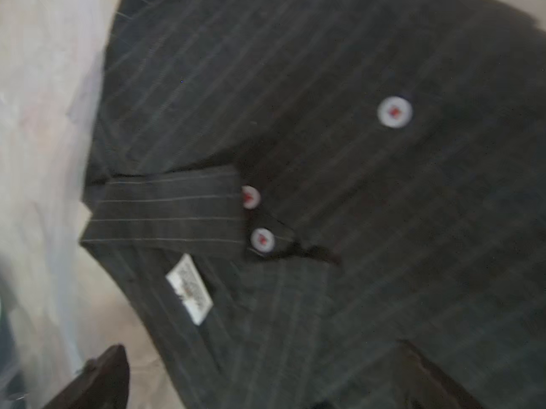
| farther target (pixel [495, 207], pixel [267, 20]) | pixel [267, 20] |
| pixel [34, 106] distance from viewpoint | 0.256 m |
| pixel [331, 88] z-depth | 0.148 m |
